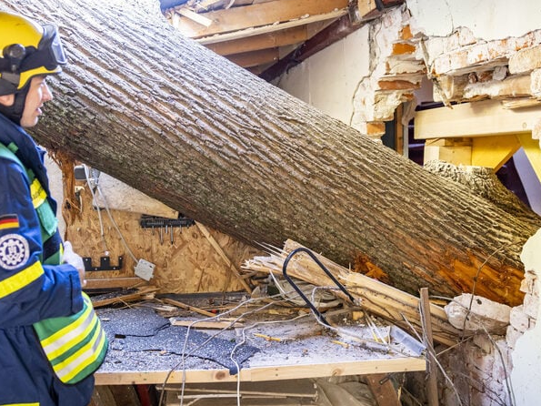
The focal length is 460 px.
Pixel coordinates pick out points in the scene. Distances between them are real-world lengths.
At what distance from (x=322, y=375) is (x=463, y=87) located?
5.78 feet

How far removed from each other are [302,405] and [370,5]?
8.18 ft

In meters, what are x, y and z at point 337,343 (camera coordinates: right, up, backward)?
(0.30, -0.63, -2.14)

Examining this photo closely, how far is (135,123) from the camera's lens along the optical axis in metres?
2.05

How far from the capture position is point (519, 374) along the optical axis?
7.18 feet

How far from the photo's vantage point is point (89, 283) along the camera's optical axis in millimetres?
2772

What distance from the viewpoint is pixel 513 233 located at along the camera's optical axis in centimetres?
242

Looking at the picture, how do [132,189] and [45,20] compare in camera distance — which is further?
[132,189]

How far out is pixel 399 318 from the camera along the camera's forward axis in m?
2.36

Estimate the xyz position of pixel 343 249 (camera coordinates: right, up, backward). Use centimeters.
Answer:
(37, -24, -245)

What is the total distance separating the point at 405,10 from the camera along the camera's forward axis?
2899 millimetres

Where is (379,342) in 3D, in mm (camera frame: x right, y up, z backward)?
(480, -621, -2144)

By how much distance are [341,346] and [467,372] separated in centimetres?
84

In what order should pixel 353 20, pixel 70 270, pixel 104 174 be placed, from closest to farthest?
pixel 70 270, pixel 104 174, pixel 353 20

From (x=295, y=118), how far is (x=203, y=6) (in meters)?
1.55

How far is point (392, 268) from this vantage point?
2.42 meters

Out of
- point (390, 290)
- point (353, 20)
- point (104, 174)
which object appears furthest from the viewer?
point (353, 20)

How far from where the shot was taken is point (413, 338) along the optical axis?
2182 millimetres

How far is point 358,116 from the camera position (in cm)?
375

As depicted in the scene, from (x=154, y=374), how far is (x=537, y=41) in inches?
78.4

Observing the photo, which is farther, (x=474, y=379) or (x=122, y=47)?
(x=474, y=379)

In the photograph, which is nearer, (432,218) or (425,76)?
(432,218)

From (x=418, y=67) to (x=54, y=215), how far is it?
2839 mm
